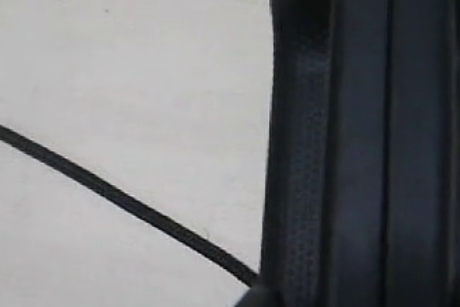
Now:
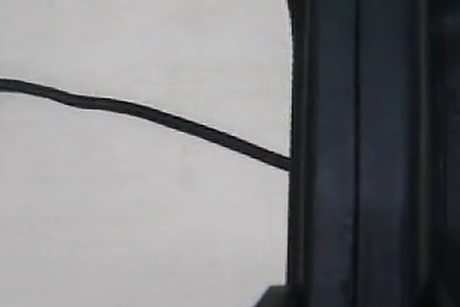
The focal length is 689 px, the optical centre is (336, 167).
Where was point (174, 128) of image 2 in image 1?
[26, 156]
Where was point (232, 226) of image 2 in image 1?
[65, 272]
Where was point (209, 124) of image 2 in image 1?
[64, 159]
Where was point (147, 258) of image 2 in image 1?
out of view
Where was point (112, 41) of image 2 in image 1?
out of view
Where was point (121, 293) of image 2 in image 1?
out of view
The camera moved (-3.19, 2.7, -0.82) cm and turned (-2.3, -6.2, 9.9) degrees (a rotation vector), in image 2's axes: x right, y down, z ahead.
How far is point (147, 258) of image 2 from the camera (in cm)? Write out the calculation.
Same point in image 1: out of view, so can't triangulate
Depth ~ 39.7 cm
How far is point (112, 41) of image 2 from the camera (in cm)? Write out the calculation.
Same point in image 1: out of view, so can't triangulate
Depth ~ 42.8 cm
